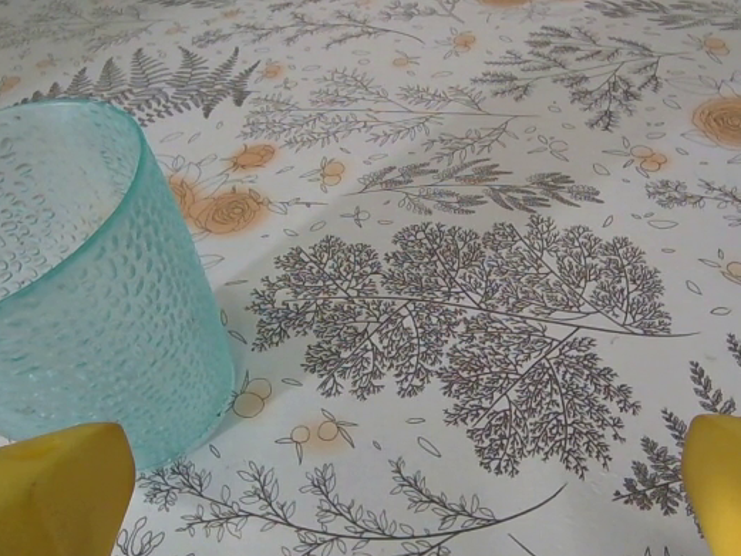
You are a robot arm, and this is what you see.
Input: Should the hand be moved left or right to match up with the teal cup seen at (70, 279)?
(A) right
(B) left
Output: (B)
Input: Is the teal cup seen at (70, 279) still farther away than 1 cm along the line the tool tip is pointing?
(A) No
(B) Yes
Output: (B)
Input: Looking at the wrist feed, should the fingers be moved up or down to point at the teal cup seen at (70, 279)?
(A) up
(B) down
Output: (A)
